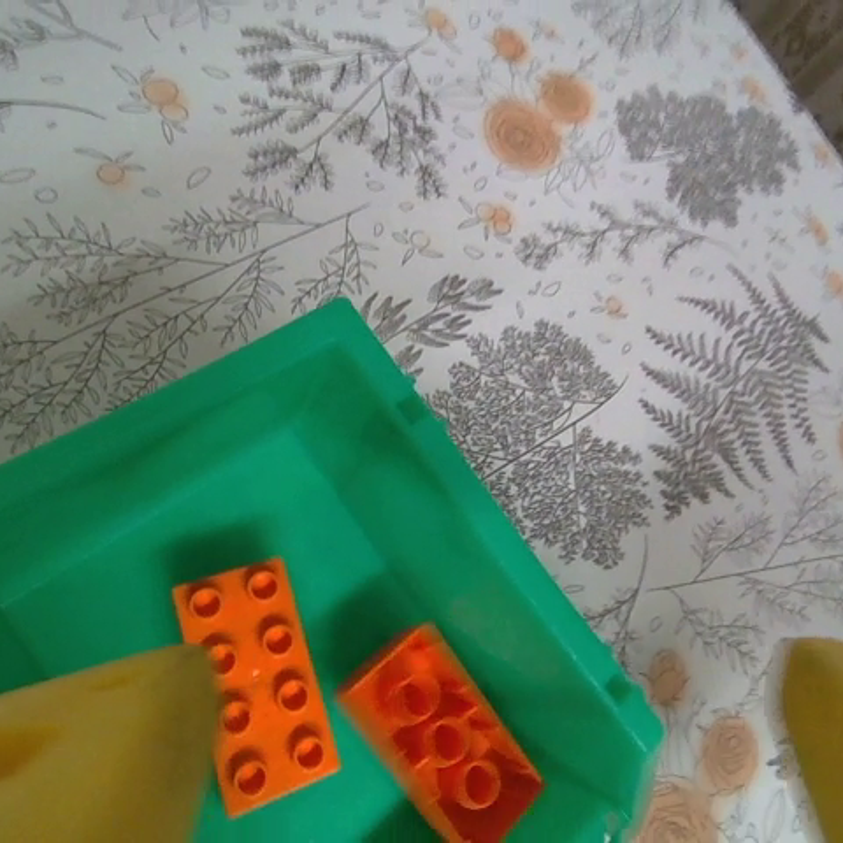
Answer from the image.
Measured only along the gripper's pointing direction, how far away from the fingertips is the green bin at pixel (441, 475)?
0.08 m
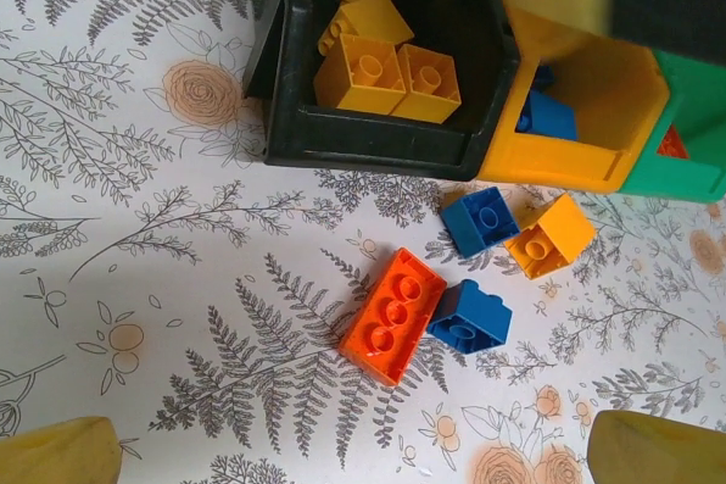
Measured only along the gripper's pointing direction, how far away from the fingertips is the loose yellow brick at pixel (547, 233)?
0.18 m
